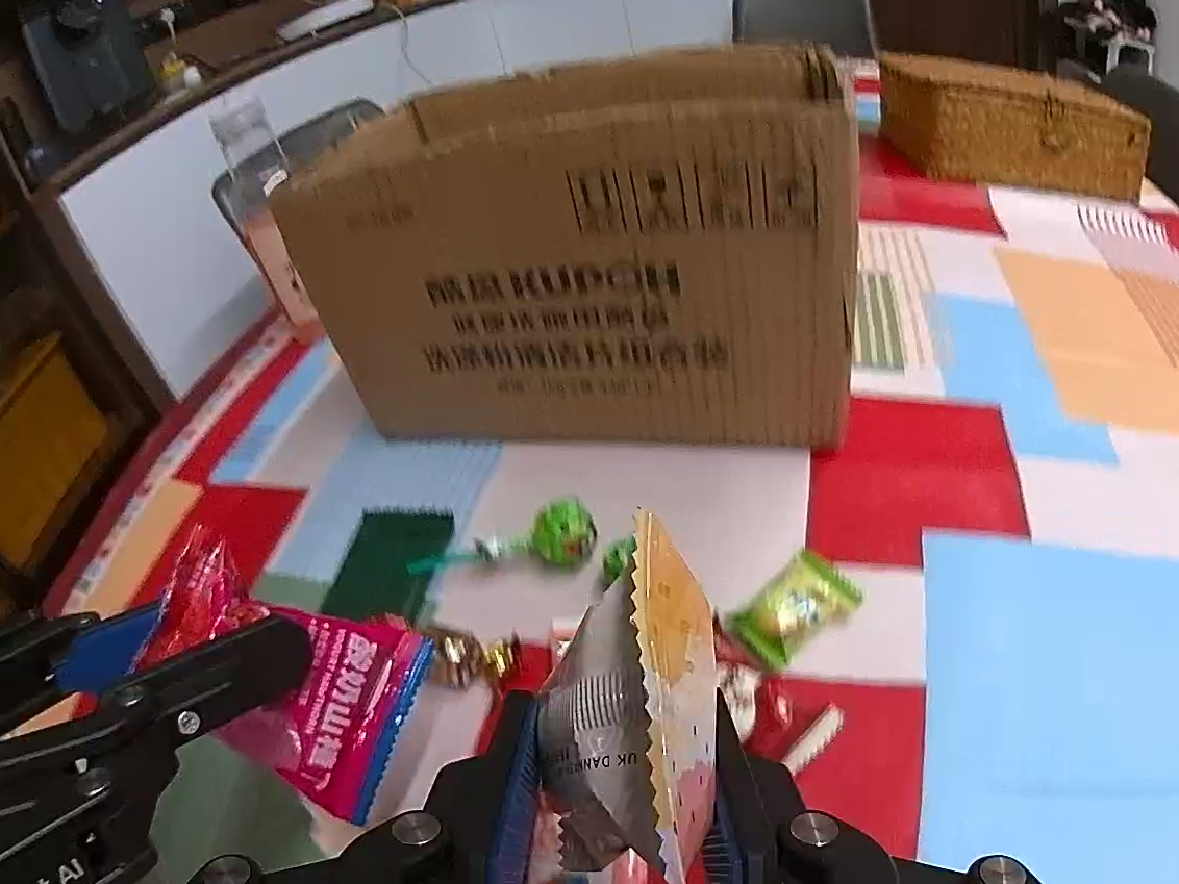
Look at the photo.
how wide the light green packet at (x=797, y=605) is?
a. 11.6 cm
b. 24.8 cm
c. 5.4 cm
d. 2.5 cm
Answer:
d
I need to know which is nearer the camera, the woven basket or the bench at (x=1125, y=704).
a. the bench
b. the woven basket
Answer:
a
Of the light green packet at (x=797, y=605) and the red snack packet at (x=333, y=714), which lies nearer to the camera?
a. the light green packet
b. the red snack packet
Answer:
b
